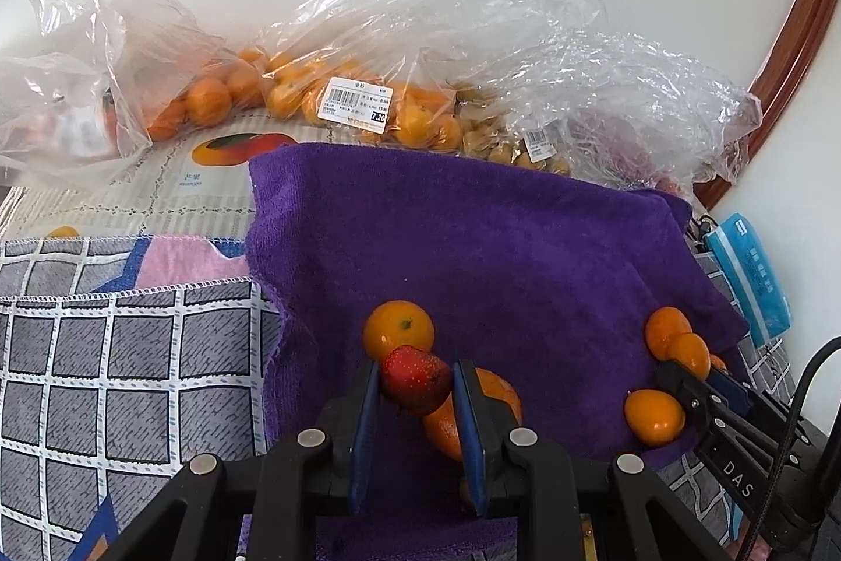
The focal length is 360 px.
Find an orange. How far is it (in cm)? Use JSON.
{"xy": [655, 417], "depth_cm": 15.3}
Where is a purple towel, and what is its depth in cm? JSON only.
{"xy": [539, 277], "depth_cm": 22.3}
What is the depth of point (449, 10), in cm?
23.2
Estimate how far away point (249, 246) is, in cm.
14.0
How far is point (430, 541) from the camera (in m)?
0.095
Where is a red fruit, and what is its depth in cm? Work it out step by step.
Location: (416, 379)
Opposite edges: (384, 359), (444, 399)
Apparent size = √((444 - 384)² + (399 - 359)²) = 72 px
Real size ≈ 2.3 cm
Distance = focal length · real size / apparent size = 360 · 2.3 / 72 = 11.5 cm
